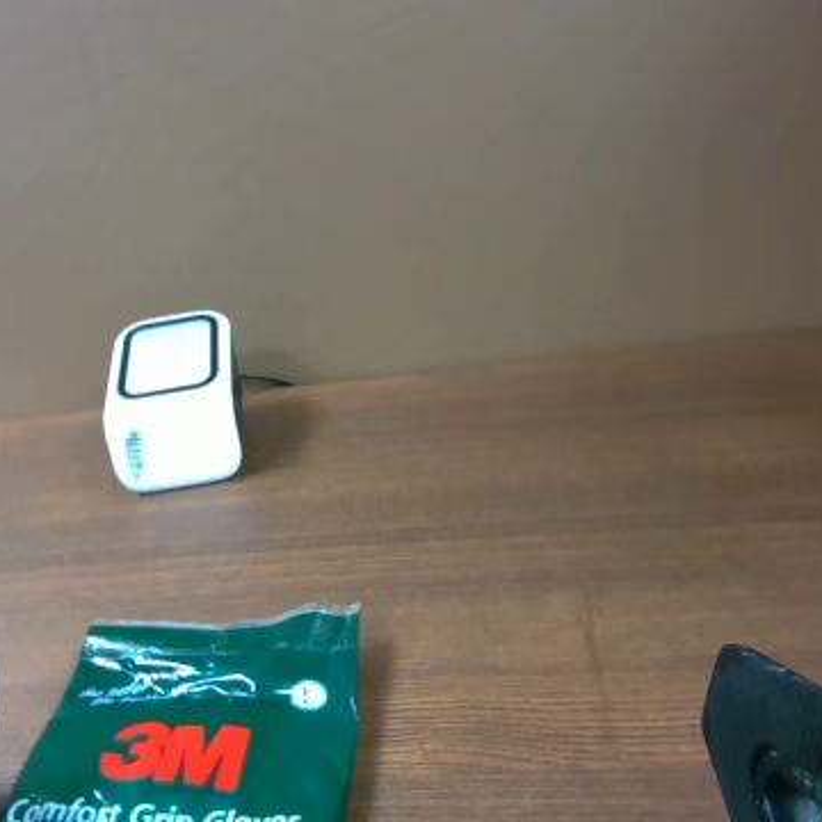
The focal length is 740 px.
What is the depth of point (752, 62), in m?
0.510
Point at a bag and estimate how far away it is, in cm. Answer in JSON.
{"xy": [202, 731], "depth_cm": 30.2}
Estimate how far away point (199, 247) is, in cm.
59.7
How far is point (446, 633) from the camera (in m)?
0.354
